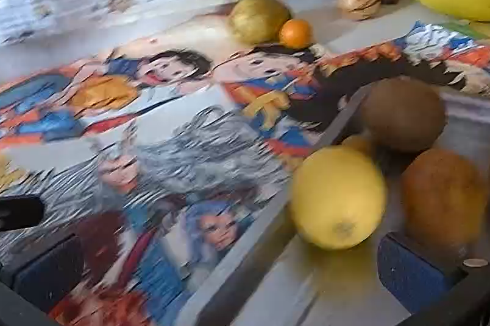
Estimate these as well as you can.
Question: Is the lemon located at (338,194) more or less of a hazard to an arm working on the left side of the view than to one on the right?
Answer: Less.

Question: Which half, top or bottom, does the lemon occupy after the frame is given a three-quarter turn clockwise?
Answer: Top.

